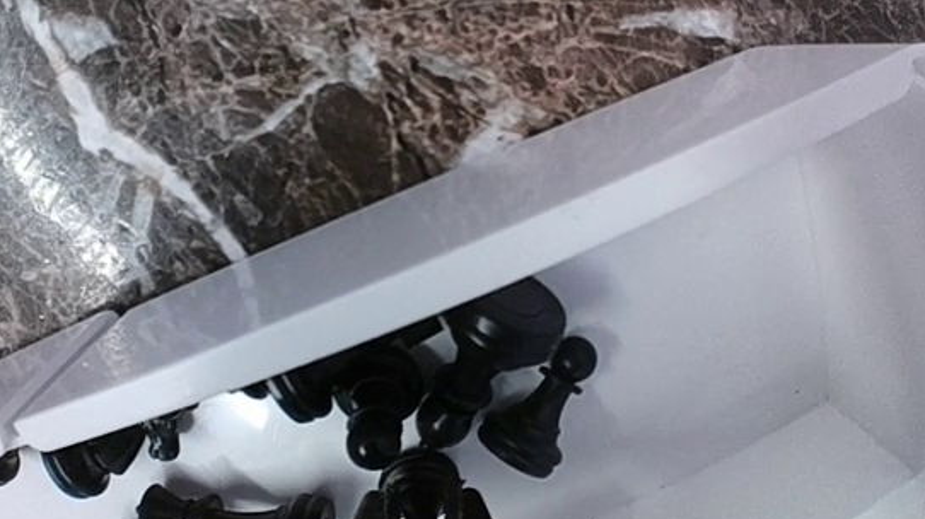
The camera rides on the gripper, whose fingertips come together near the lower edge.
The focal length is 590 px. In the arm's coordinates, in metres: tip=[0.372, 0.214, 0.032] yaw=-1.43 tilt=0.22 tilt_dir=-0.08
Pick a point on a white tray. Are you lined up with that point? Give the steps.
White tray: at (572, 207)
Where the gripper would land: (421, 513)
Gap right in the image ≈ 0.014 m
Gap up in the image ≈ 0.060 m
Image right, in the arm's axes = (cos(yaw), sin(yaw)) = (cos(-1.43), sin(-1.43)) = (0.140, -0.990)
Image up, in the arm's axes = (-sin(yaw), cos(yaw)) = (0.990, 0.140)
Move = gap right × image right + gap up × image up = 0.014 × (0.140, -0.990) + 0.060 × (0.990, 0.140) = (0.061, -0.005) m
Target = tip + move = (0.372, 0.214) + (0.061, -0.005) = (0.433, 0.209) m
Distance to move = √(0.061² + (-0.005)²) = 0.061 m
Lined up (within 0.02 m)? 0.061 ≥ 0.02, so no
